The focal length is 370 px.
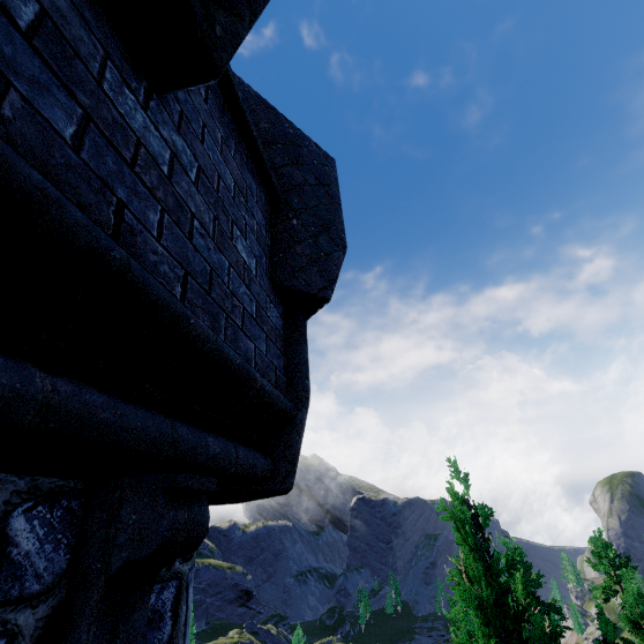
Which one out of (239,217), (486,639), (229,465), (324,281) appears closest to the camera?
(229,465)

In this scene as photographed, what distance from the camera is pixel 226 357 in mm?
1584

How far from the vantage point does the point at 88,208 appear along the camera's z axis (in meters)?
1.01

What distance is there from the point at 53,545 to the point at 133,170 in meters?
1.30

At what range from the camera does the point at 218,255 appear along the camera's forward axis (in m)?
1.82

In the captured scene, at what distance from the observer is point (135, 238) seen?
119 cm

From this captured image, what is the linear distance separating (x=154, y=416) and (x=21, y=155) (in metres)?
0.82

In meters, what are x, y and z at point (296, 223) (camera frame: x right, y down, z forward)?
(-0.21, -0.81, 3.06)

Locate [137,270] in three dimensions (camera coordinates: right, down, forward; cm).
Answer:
(-53, -15, 108)

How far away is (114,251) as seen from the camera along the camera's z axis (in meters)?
1.00

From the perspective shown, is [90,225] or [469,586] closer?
[90,225]

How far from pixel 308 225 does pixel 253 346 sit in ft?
4.73

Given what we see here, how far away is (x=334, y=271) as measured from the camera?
3064 millimetres

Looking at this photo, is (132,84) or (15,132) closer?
(15,132)

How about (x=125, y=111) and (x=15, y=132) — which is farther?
(x=125, y=111)

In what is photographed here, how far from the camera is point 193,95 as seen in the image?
1.82m

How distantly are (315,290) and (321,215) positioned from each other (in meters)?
0.83

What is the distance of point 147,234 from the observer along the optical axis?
1258 mm

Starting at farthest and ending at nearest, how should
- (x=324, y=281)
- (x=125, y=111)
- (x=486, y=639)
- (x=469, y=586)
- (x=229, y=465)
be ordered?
(x=469, y=586) > (x=486, y=639) > (x=324, y=281) > (x=229, y=465) > (x=125, y=111)

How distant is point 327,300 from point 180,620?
83.3 inches

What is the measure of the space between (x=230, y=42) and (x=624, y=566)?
4583cm

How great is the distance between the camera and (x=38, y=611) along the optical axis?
3.91ft

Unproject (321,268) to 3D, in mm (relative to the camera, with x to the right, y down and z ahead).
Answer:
(-4, -433, 2997)
